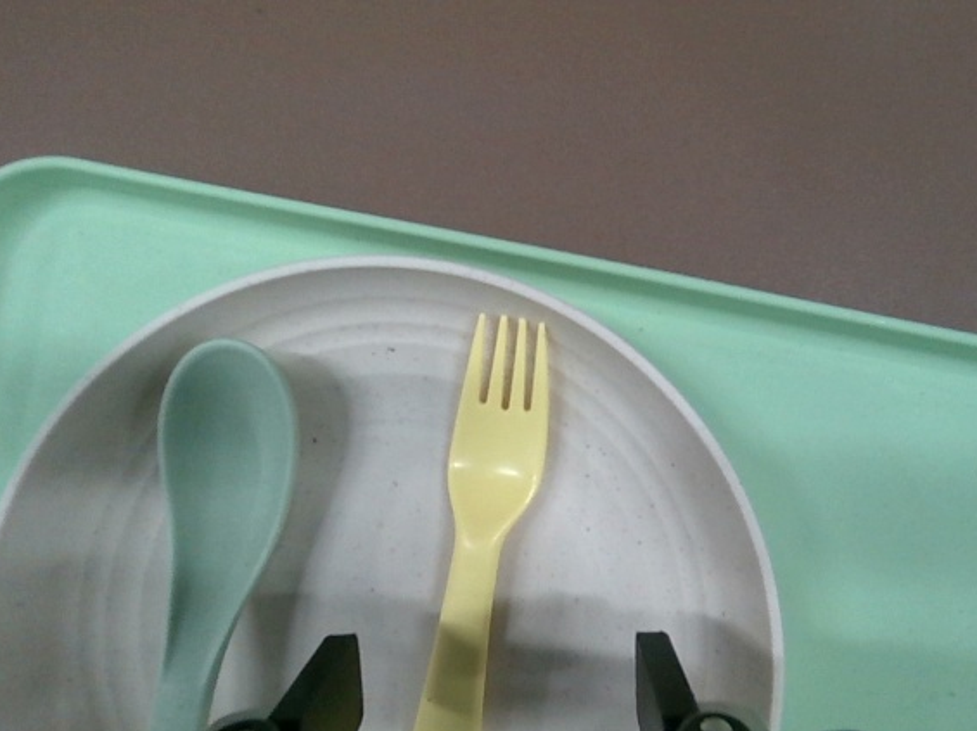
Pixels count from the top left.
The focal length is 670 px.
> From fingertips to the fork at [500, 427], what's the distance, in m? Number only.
0.058
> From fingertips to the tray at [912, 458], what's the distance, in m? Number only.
0.125
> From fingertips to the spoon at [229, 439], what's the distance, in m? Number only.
0.091
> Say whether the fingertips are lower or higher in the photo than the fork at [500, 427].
lower
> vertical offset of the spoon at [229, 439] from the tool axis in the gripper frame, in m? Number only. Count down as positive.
-0.052
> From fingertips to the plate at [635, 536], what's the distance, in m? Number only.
0.050
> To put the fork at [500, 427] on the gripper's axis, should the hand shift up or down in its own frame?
up
